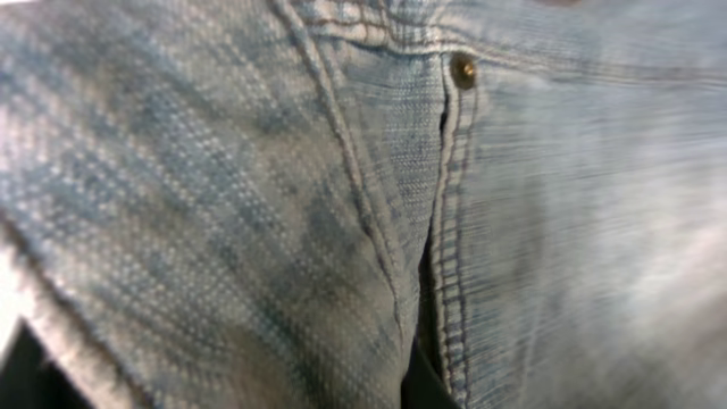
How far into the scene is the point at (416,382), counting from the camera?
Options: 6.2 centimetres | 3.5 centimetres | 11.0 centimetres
6.2 centimetres
